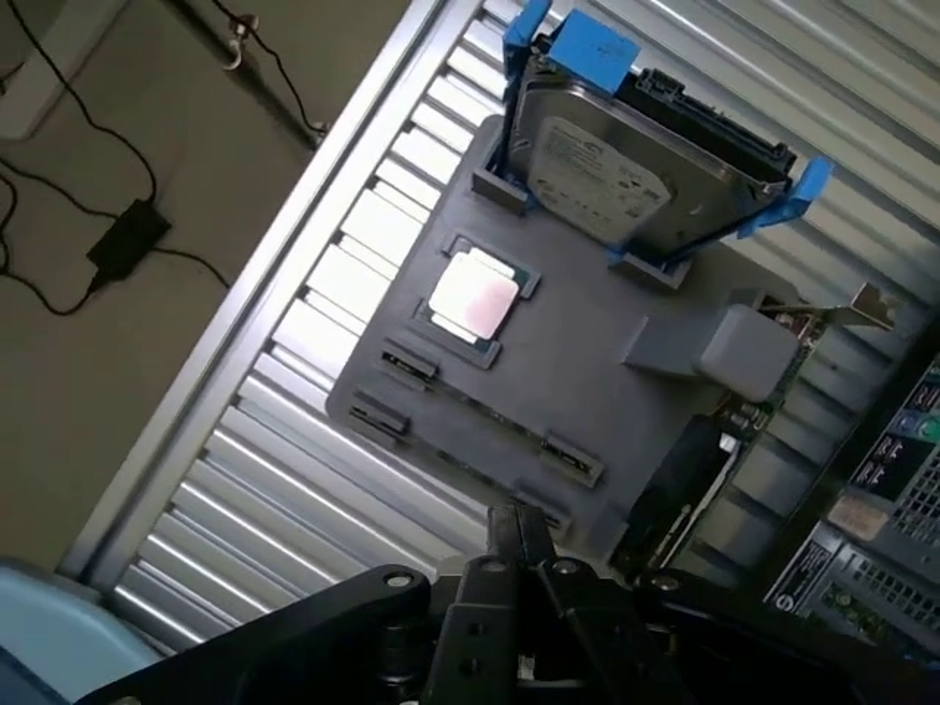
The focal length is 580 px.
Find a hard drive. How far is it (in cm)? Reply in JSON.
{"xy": [641, 165], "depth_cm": 22.1}
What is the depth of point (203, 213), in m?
1.210
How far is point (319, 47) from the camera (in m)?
1.191
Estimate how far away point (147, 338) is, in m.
1.229
